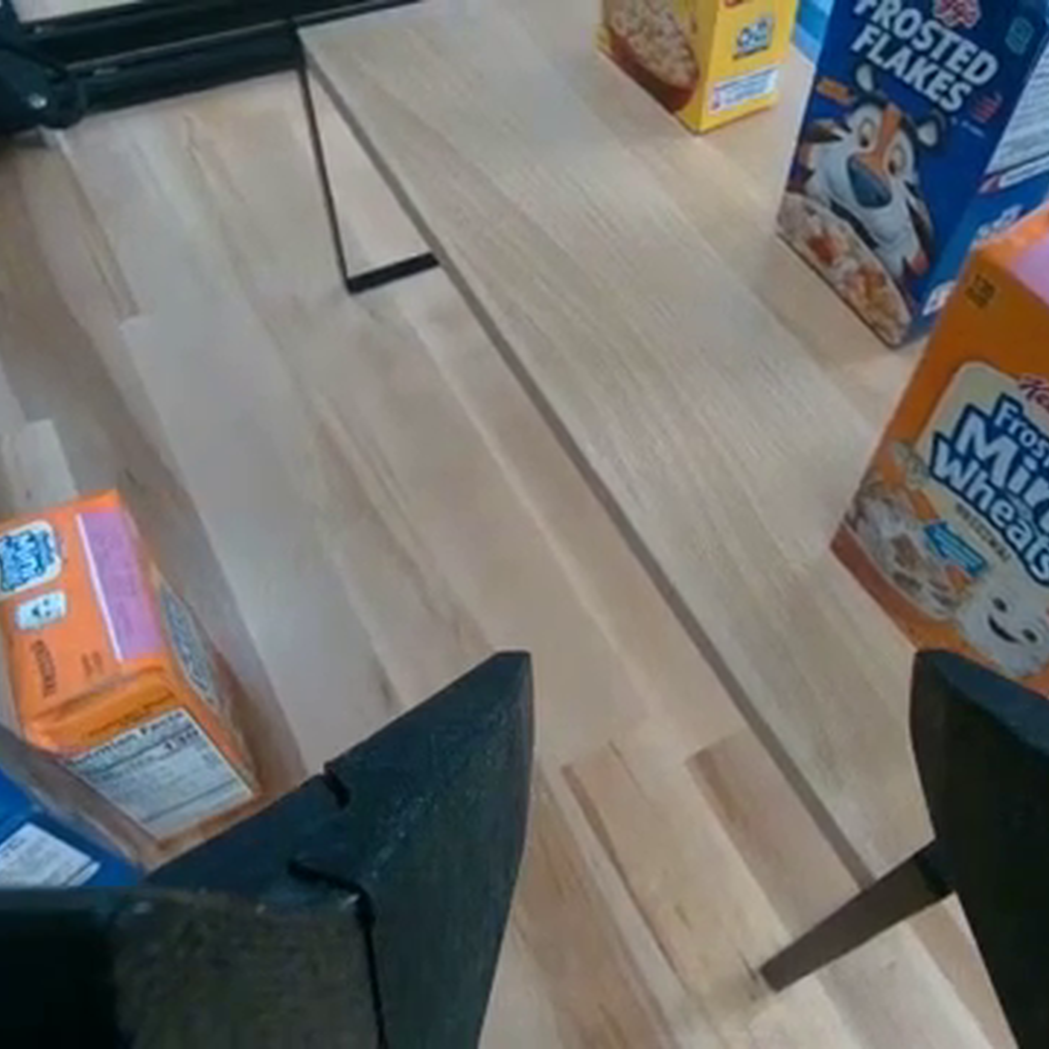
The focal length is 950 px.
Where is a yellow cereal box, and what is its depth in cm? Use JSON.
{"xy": [700, 48], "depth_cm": 35.4}
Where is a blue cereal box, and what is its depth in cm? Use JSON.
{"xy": [960, 83], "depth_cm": 25.8}
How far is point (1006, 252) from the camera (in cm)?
17.5
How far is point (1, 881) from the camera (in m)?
0.249
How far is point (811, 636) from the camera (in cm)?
26.8
